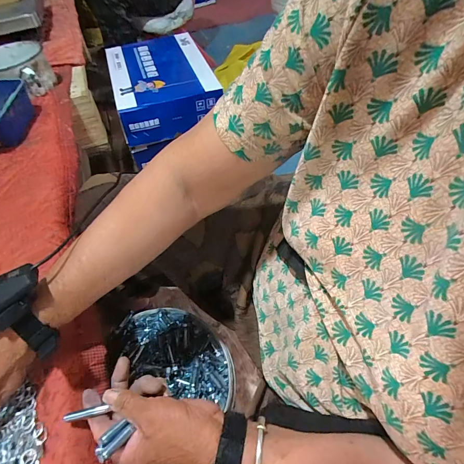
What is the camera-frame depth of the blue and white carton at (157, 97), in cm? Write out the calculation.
Edges: (116, 107), (221, 84)
Real span parallel to the image plane ≈ 33.6 cm
Apparent span = √((221 − 116)² + (107 − 84)²) = 107 px
Focal length ≈ 300 px
Distance = focal length × real span ÷ apparent span = 300 × 33.6 ÷ 107 = 94.2 cm
